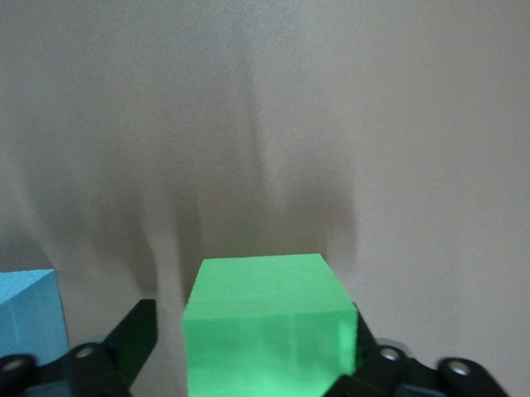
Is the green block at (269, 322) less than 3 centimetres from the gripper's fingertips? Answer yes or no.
no
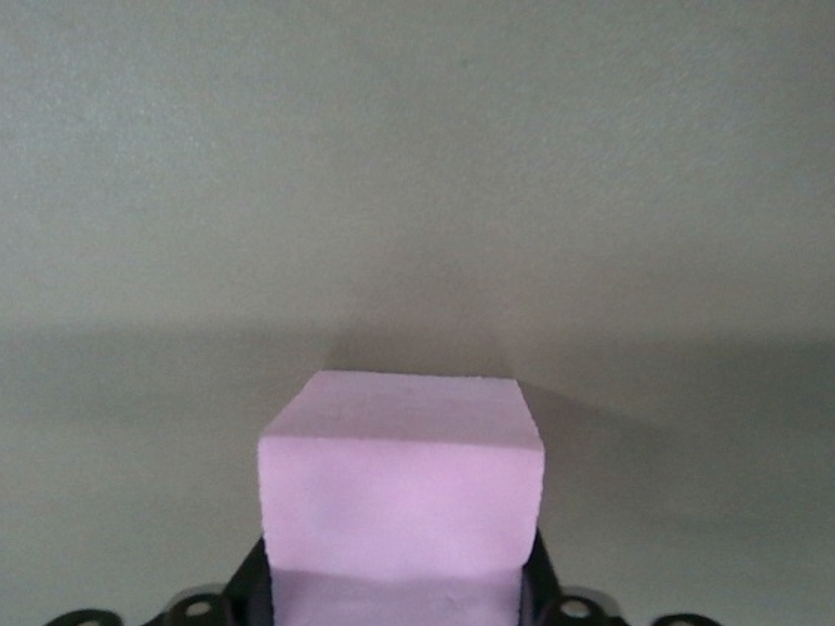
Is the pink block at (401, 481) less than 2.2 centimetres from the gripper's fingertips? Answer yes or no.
no
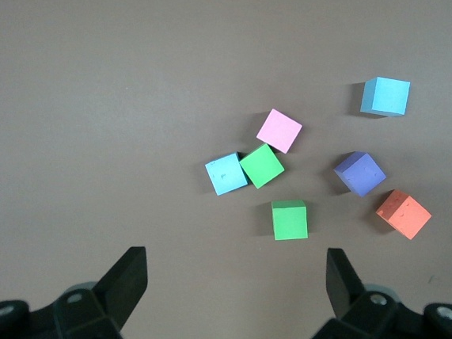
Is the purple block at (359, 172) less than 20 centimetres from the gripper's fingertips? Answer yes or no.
no
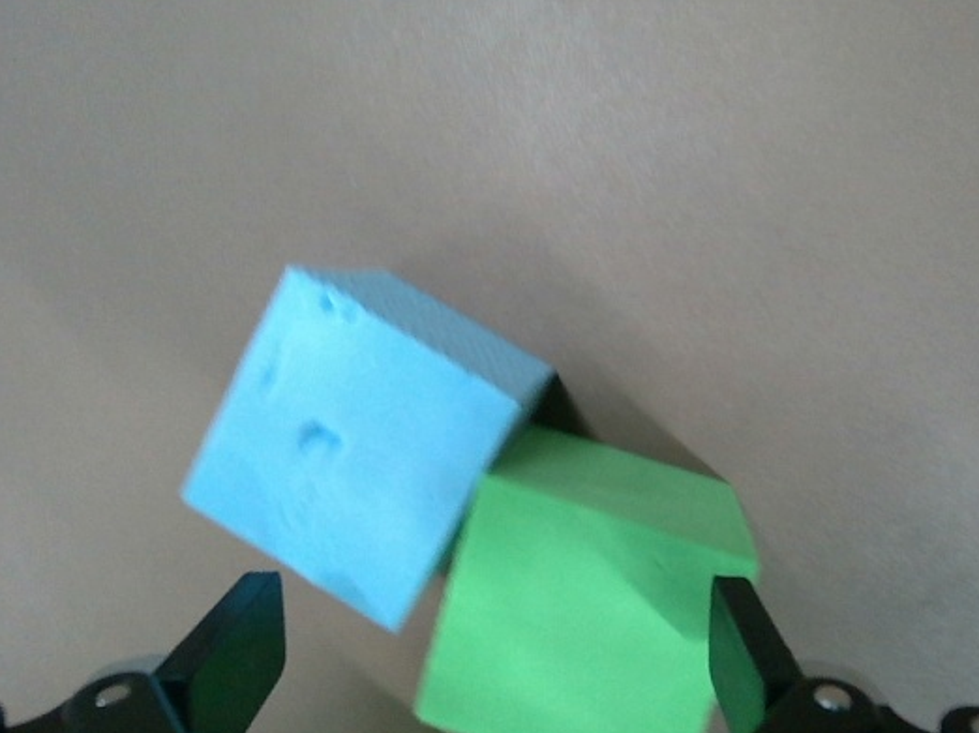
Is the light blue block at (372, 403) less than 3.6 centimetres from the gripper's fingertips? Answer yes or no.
no
